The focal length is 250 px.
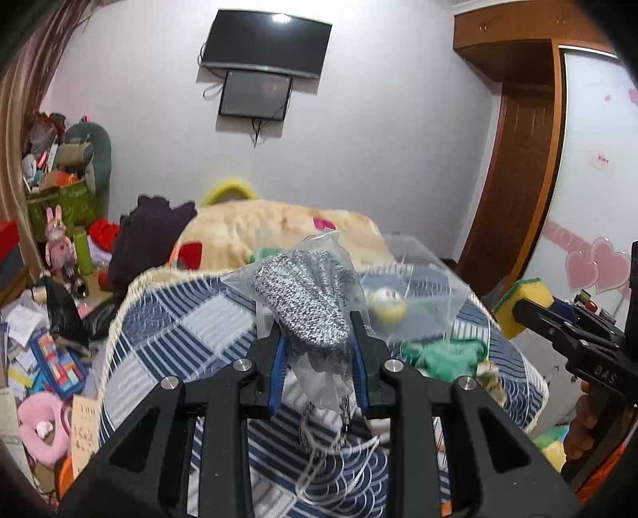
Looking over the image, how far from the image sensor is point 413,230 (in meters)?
1.98

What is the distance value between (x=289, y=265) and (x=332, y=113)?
154.4cm

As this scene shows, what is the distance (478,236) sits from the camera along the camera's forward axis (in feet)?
6.45

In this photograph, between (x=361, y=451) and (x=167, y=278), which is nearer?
(x=361, y=451)

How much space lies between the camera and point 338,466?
14.4 centimetres

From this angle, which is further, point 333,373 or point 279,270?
point 279,270

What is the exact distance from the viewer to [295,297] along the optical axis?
10.8 centimetres

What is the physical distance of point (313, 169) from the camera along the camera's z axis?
1.52 metres

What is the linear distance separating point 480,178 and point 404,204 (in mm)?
931

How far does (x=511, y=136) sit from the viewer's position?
1485 mm

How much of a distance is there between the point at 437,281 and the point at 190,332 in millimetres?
333

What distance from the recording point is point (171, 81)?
3.197 ft

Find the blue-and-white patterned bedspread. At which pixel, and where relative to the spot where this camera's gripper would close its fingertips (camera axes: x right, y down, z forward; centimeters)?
[168, 323], offset (-18.3, 4.5, 11.8)

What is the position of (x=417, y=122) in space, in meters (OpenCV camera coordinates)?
(0.730, -1.005, 1.523)

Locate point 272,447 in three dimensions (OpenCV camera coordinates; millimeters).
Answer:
(-38, 157, 155)

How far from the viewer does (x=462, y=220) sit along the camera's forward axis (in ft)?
6.92

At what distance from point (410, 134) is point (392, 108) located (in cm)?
24.6

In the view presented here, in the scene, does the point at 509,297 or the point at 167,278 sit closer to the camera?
the point at 509,297
